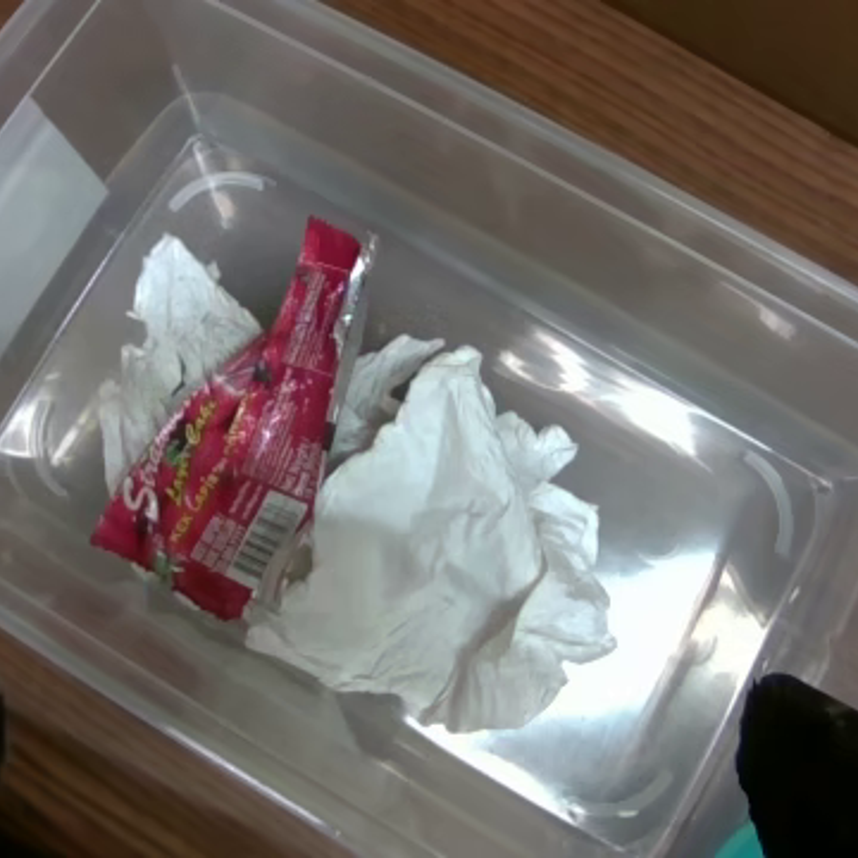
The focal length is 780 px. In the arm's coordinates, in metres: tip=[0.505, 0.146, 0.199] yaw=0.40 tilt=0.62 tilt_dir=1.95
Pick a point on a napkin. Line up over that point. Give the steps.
Napkin: at (442, 537)
Where the gripper would land: (363, 614)
Gap right in the picture ~ 0.026 m
Gap up in the picture ~ 0.026 m
Picture right, in the arm's axes = (cos(yaw), sin(yaw)) = (cos(0.40), sin(0.40)) = (0.921, 0.389)
Picture up, in the arm's axes = (-sin(yaw), cos(yaw)) = (-0.389, 0.921)
Move = gap right * picture right + gap up * picture up = 0.026 * (0.921, 0.389) + 0.026 * (-0.389, 0.921) = (0.014, 0.034) m
Target = tip + move = (0.505, 0.146) + (0.014, 0.034) = (0.519, 0.180) m
Distance to move = sqrt(0.014**2 + 0.034**2) = 0.037 m
Lined up before moving (within 0.02 m)? 0.037 >= 0.02, so no
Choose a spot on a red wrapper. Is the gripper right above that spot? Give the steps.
Red wrapper: at (244, 430)
Where the gripper would land: (363, 614)
Gap right in the picture ~ -0.041 m
Gap up in the picture ~ 0.062 m
Picture right, in the arm's axes = (cos(yaw), sin(yaw)) = (cos(0.40), sin(0.40)) = (0.921, 0.389)
Picture up, in the arm's axes = (-sin(yaw), cos(yaw)) = (-0.389, 0.921)
Move = gap right * picture right + gap up * picture up = -0.041 * (0.921, 0.389) + 0.062 * (-0.389, 0.921) = (-0.062, 0.041) m
Target = tip + move = (0.505, 0.146) + (-0.062, 0.041) = (0.443, 0.187) m
Distance to move = sqrt((-0.062)**2 + 0.041**2) = 0.074 m
Lined up (within 0.02 m)? 0.074 >= 0.02, so no
